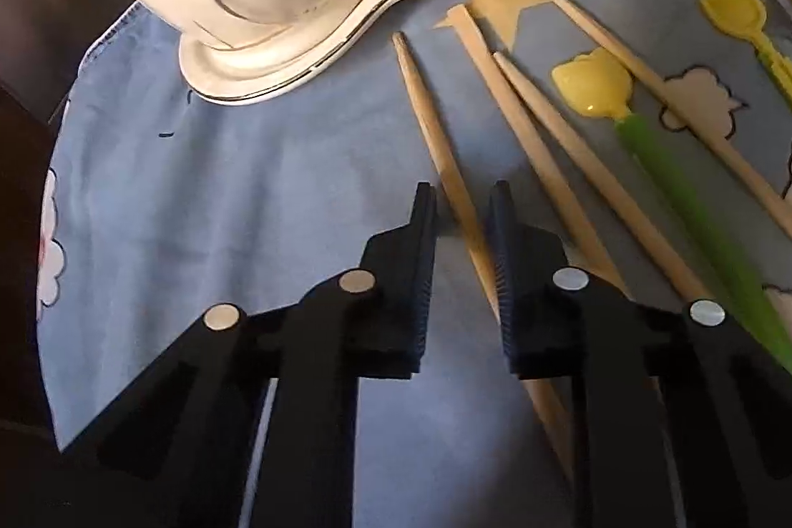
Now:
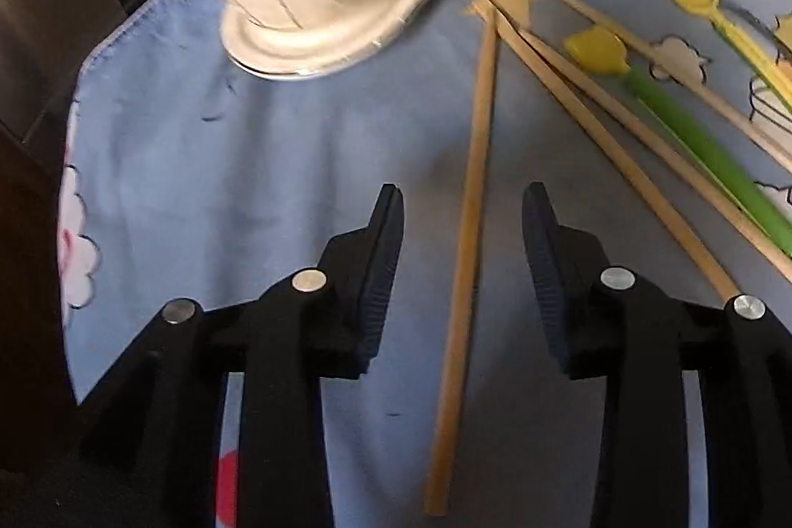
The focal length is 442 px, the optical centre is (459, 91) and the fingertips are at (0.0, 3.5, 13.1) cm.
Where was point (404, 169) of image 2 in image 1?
[331, 219]
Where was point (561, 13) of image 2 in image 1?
[557, 29]
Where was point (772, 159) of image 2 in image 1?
out of view
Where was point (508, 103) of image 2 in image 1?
[466, 149]
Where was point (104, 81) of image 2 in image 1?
[86, 85]
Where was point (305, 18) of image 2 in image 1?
[232, 39]
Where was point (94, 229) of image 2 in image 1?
[63, 234]
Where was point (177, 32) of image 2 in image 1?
[153, 34]
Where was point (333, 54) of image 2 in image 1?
[272, 77]
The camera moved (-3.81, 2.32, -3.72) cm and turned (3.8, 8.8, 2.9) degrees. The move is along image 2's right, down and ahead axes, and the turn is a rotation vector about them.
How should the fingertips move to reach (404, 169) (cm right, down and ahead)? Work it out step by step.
Match in image 1: (331, 219)
Lens distortion: small
Corrected for the turn = (331, 219) rotated by (-3.8, -8.8, -2.9) degrees = (258, 269)
Parallax in x = 258 - 404 = -146 px
Pixels from centre = 258 - 459 = -201 px
Depth = (focal length * move right - pixels from centre * move ahead) / parallax = (442 * (-3.81) - (-201) * (-3.72)) / (-146) = (-1684.02 - 747.72) / (-146) = -2431.74 / (-146) = 16.7 cm
Right of the camera = (x - centre x) * depth / focal length = (404 - 459) * 16.7 / 442 = -2.1 cm
Down from the camera = (y - centre y) * depth / focal length = (169 - 91) * 16.7 / 442 = 2.9 cm
Offset = (right, down, depth) - fingertips = (-2.1, 2.9, 16.7) - (0.0, 3.5, 13.1) = (-2.1, -0.6, 3.6) cm
Between the fingers? no
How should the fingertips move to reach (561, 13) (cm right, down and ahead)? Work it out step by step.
Match in image 1: (557, 29)
Lens distortion: small
Corrected for the turn = (557, 29) rotated by (-3.8, -8.8, -2.9) degrees = (485, 57)
Parallax in x = 485 - 561 = -76 px
Pixels from centre = 485 - 459 = 26 px
Depth = (focal length * move right - pixels from centre * move ahead) / parallax = (442 * (-3.81) - 26 * (-3.72)) / (-76) = (-1684.02 - (-96.72)) / (-76) = -1587.3 / (-76) = 20.9 cm
Right of the camera ~ 5.0 cm
Down from the camera ~ -3.8 cm
Offset = (right, down, depth) - fingertips = (5.0, -3.8, 20.9) - (0.0, 3.5, 13.1) = (5.0, -7.3, 7.8) cm
Between the fingers? no
